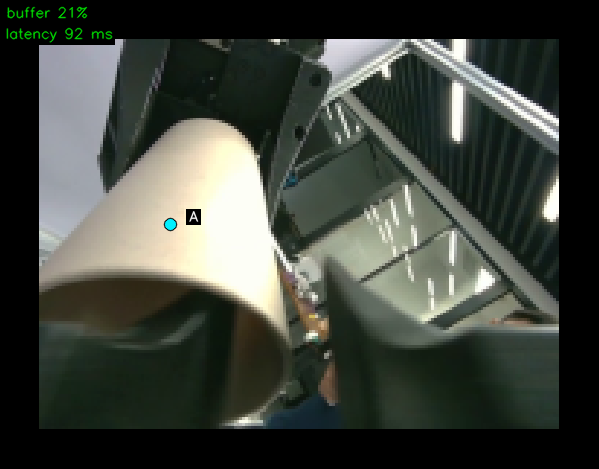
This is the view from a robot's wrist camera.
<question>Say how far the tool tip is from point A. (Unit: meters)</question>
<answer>0.066 meters</answer>
